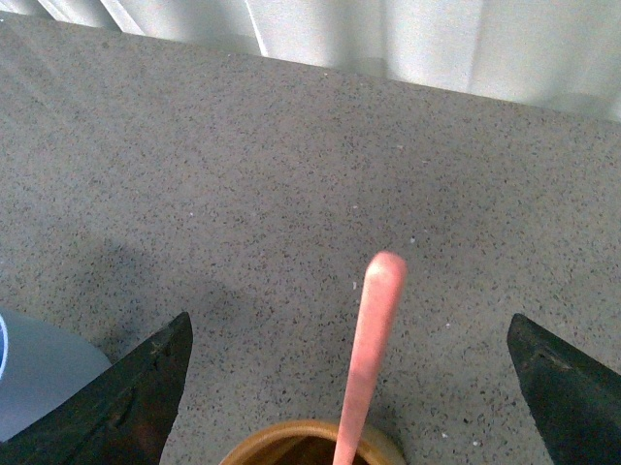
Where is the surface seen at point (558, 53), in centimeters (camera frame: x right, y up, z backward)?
(19.2, 14.3, -29.7)

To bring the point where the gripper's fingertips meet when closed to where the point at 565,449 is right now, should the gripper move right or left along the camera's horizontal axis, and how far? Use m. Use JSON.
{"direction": "right", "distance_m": 0.044}

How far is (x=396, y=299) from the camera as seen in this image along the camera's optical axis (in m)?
0.076

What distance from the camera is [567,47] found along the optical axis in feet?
0.955

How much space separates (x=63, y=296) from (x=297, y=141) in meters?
0.248

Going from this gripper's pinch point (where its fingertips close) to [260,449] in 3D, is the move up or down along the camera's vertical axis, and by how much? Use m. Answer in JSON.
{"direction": "down", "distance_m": 0.054}

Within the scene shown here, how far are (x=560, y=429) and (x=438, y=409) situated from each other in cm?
18.0

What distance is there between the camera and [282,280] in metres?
0.301

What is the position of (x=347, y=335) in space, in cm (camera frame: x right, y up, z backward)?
(2.6, -7.0, -27.3)

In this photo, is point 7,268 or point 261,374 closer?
point 261,374

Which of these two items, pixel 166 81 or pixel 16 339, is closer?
pixel 16 339

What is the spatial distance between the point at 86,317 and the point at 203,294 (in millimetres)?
103

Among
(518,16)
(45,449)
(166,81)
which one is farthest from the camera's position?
(166,81)

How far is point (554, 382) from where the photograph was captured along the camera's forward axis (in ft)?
0.263

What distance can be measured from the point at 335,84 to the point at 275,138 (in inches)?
3.26

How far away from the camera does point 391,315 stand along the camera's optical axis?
0.257ft

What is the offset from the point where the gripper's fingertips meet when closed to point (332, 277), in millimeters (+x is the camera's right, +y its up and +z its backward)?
(8, -8, -194)

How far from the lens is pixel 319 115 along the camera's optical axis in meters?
0.367

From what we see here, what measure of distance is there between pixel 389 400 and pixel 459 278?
3.87 inches

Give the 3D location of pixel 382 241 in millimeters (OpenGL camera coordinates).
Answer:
(56, -3, -300)

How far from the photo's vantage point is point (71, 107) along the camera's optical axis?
0.443 meters

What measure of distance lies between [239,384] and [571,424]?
23.2 centimetres

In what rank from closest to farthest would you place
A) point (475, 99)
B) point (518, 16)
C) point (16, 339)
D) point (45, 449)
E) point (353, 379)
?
point (45, 449) < point (353, 379) < point (16, 339) < point (518, 16) < point (475, 99)

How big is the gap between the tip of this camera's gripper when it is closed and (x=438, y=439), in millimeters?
184

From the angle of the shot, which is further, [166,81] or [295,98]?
[166,81]

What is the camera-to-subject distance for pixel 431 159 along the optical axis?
1.062ft

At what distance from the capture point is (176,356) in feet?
0.277
